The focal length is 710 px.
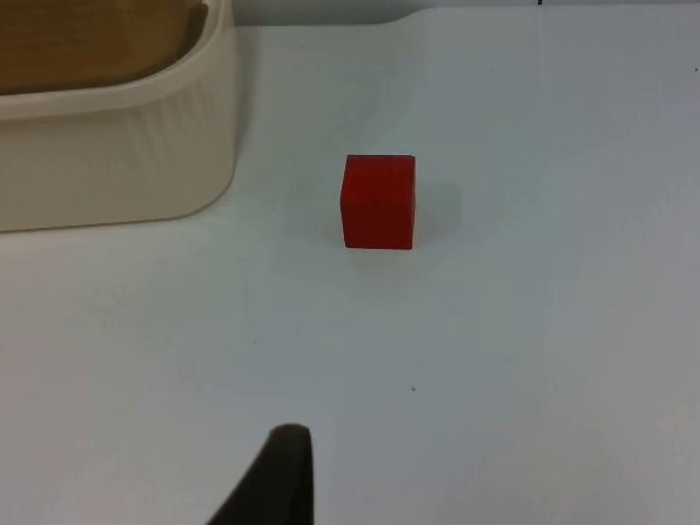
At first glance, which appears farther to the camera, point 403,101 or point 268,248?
point 403,101

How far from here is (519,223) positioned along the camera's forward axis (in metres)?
0.522

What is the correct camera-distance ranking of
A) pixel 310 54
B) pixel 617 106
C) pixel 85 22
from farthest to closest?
1. pixel 310 54
2. pixel 617 106
3. pixel 85 22

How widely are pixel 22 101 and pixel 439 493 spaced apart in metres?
0.341

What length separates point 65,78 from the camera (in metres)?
0.447

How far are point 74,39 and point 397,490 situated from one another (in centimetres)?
32.7

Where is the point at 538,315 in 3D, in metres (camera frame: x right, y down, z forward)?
(0.122, 0.034, 0.466)

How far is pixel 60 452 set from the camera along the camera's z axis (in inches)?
16.72

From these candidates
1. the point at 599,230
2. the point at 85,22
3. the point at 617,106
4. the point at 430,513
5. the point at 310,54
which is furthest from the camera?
the point at 310,54

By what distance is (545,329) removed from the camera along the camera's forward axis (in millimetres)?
458

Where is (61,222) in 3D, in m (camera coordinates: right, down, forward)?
(-0.220, -0.030, 0.549)

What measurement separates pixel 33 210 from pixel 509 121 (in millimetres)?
381

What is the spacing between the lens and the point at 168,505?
39.8 cm

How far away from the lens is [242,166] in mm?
589

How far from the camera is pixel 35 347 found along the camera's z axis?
0.479 meters

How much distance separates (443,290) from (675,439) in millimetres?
165

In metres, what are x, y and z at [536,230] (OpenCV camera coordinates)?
(0.133, -0.023, 0.515)

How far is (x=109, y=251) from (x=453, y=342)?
0.866ft

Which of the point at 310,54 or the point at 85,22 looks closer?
the point at 85,22

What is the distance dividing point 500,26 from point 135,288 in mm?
425

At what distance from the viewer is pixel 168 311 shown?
1.611ft

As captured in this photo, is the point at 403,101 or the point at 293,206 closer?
the point at 293,206

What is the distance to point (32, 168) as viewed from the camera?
500 millimetres
